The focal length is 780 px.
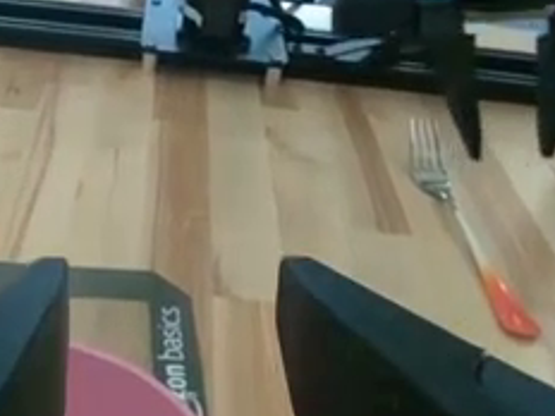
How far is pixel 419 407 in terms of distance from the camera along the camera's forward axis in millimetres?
74

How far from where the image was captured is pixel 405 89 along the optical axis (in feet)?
2.37

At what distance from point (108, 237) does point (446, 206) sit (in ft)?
0.79

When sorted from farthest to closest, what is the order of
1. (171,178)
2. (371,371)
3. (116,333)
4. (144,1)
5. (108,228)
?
(144,1) > (171,178) > (108,228) > (116,333) > (371,371)

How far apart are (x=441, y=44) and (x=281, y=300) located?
0.37 m

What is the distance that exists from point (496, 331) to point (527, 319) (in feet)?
0.08

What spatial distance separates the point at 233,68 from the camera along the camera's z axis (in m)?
0.68

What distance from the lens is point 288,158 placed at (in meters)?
0.59

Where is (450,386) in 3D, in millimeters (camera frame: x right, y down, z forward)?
(15, 16, 74)

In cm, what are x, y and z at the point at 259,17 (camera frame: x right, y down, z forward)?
(-1.9, -17.5, 71.9)

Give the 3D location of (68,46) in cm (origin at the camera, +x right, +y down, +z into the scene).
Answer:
(-18.6, -14.4, 66.5)

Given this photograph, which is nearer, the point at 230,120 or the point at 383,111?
the point at 230,120

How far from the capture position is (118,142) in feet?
1.84

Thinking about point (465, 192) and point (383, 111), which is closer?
point (465, 192)

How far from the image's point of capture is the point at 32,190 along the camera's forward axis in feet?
1.62

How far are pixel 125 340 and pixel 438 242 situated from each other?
23.0 cm

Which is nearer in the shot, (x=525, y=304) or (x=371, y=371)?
(x=371, y=371)

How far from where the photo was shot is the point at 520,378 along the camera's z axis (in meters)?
0.08

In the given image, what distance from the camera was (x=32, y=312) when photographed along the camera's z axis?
0.08m

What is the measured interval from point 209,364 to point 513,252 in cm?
23.6

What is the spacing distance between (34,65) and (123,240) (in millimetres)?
244

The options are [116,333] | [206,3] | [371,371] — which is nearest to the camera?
[371,371]

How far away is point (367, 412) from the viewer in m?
0.08
